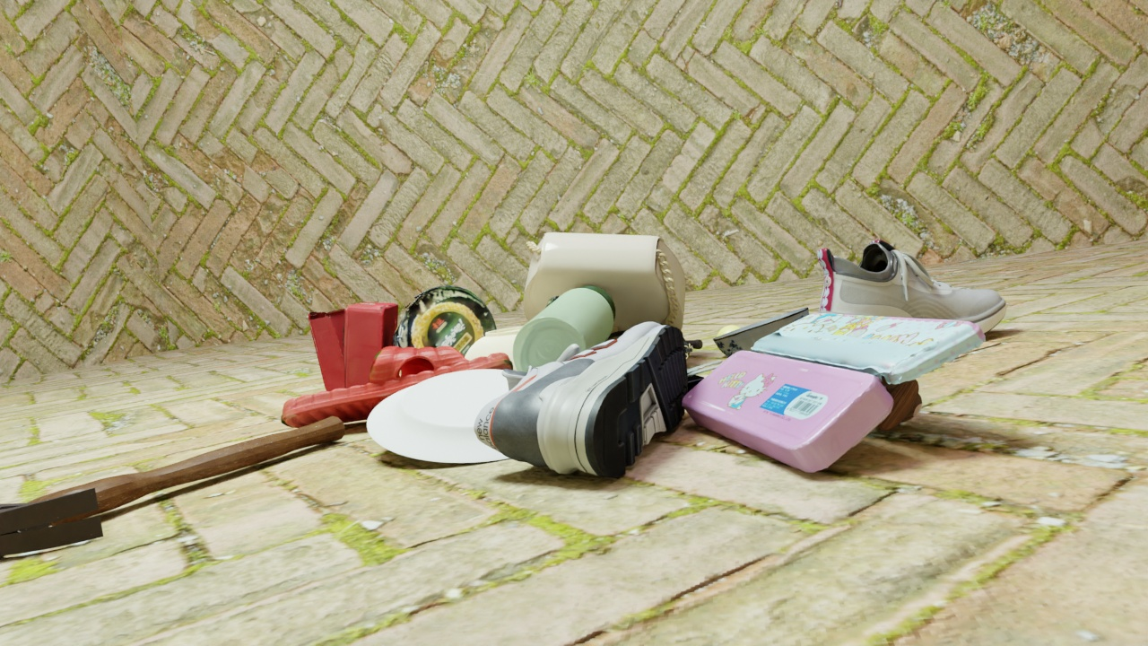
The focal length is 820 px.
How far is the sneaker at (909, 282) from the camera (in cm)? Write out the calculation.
Edge pixels: (824, 277), (1004, 300)
Real span parallel to the image plane ≈ 21.1 cm
Span in pixels = √((1004 − 824)² + (300 − 277)²) = 181 px
Distance = focal length × real span / span in pixels = 820 × 21.1 / 181 = 95.6 cm
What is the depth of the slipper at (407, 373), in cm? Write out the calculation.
Edge pixels: (294, 427), (502, 354)
Real span parallel to the image plane ≈ 23.4 cm
Span in pixels = √((502 − 294)² + (427 − 354)²) = 220 px
Distance = focal length × real span / span in pixels = 820 × 23.4 / 220 = 87.2 cm
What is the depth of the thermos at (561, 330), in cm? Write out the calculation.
Edge pixels: (512, 346), (615, 308)
Real span parallel to the image plane ≈ 12.1 cm
Span in pixels = √((615 − 512)² + (346 − 308)²) = 110 px
Distance = focal length × real span / span in pixels = 820 × 12.1 / 110 = 90.2 cm
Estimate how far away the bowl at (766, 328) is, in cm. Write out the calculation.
Edge pixels: (716, 345), (808, 314)
Real span parallel to the image plane ≈ 11.2 cm
Span in pixels = √((808 − 716)² + (345 − 314)²) = 97 px
Distance = focal length × real span / span in pixels = 820 × 11.2 / 97 = 94.7 cm
